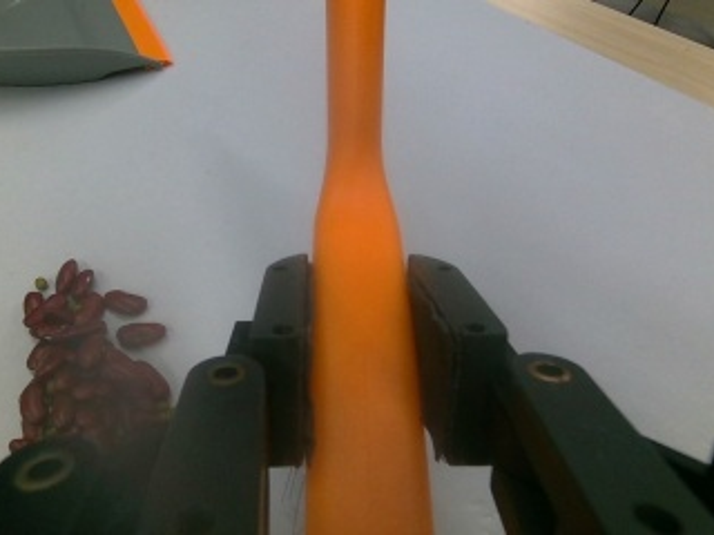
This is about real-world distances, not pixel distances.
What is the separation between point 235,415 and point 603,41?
374mm

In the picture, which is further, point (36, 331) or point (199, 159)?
point (199, 159)

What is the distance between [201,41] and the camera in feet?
0.92

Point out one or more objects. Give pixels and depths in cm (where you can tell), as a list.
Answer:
- beans (79, 357): 15.3 cm
- brush handle (355, 134)

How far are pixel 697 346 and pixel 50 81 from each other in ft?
1.06

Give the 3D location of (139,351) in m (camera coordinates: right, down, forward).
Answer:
(-0.077, 0.030, 0.166)

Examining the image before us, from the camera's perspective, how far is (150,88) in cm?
25.3

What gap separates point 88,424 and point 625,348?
0.18 metres

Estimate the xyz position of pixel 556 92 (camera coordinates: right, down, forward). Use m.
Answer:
(0.107, -0.095, 0.270)

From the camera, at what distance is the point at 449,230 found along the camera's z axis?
21.0 cm

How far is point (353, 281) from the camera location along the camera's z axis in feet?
0.30

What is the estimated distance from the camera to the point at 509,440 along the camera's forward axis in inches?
2.81

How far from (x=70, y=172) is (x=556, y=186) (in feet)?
0.73

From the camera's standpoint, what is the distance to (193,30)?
0.29 m

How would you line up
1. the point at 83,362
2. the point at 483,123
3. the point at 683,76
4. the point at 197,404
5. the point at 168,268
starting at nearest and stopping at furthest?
1. the point at 197,404
2. the point at 83,362
3. the point at 168,268
4. the point at 483,123
5. the point at 683,76

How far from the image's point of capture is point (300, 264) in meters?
0.11

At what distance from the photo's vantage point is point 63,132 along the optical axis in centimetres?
22.8

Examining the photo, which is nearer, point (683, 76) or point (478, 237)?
point (478, 237)
